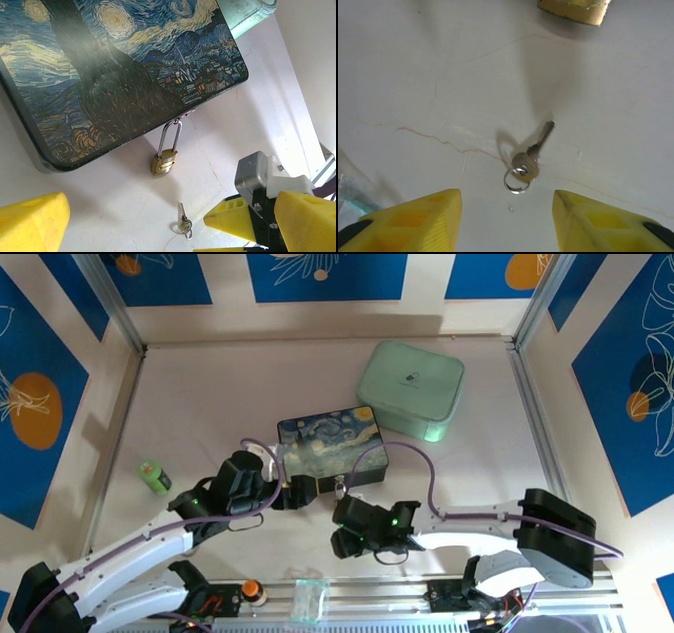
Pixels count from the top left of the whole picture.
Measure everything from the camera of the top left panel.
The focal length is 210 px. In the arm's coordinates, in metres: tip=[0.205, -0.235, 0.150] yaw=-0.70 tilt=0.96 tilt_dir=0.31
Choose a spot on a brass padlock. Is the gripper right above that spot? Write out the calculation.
Brass padlock: at (164, 161)
Going straight down, the gripper lands at: (87, 198)
Gap right in the image ≈ 0.074 m
Gap up in the image ≈ 0.040 m
Image right, in the arm's axes = (cos(yaw), sin(yaw)) = (cos(-0.70), sin(-0.70)) = (0.765, -0.644)
Image up, in the arm's axes = (-sin(yaw), cos(yaw)) = (0.644, 0.765)
Move = gap right × image right + gap up × image up = 0.074 × (0.765, -0.644) + 0.040 × (0.644, 0.765) = (0.082, -0.017) m
New position = tip + move = (0.205, -0.235) + (0.082, -0.017) = (0.287, -0.252) m
Distance to move = √(0.082² + (-0.017)²) = 0.084 m
Lined up (within 0.02 m)? 0.084 ≥ 0.02, so no
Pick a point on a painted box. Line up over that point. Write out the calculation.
Painted box: at (105, 68)
Going straight down, the gripper lands at: (87, 198)
Gap right in the image ≈ -0.021 m (as if seen from straight overhead; perspective puts the point's pixel right of the landing spot)
Gap up in the image ≈ 0.089 m
Image right, in the arm's axes = (cos(yaw), sin(yaw)) = (cos(-0.70), sin(-0.70)) = (0.765, -0.644)
Image up, in the arm's axes = (-sin(yaw), cos(yaw)) = (0.644, 0.765)
Move = gap right × image right + gap up × image up = -0.021 × (0.765, -0.644) + 0.089 × (0.644, 0.765) = (0.041, 0.082) m
New position = tip + move = (0.205, -0.235) + (0.041, 0.082) = (0.246, -0.153) m
Distance to move = √(0.041² + 0.082²) = 0.092 m
Already lined up (within 0.02 m)? 0.092 ≥ 0.02, so no
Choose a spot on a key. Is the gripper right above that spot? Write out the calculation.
Key: at (183, 221)
Going straight down, the gripper lands at: (87, 198)
Gap right in the image ≈ 0.118 m
Gap up in the image ≈ -0.029 m
Image right, in the arm's axes = (cos(yaw), sin(yaw)) = (cos(-0.70), sin(-0.70)) = (0.765, -0.644)
Image up, in the arm's axes = (-sin(yaw), cos(yaw)) = (0.644, 0.765)
Move = gap right × image right + gap up × image up = 0.118 × (0.765, -0.644) + (-0.029) × (0.644, 0.765) = (0.072, -0.098) m
New position = tip + move = (0.205, -0.235) + (0.072, -0.098) = (0.277, -0.333) m
Distance to move = √(0.072² + (-0.098)²) = 0.122 m
Lined up (within 0.02 m)? 0.122 ≥ 0.02, so no
